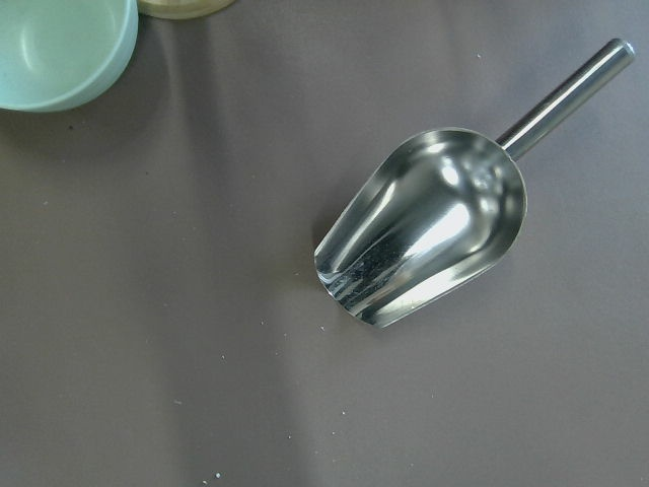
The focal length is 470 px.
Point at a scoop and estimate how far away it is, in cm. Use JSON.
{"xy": [426, 228], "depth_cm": 31.1}
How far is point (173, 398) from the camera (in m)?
0.340
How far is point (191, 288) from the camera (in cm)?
33.9
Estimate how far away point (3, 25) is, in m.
0.325
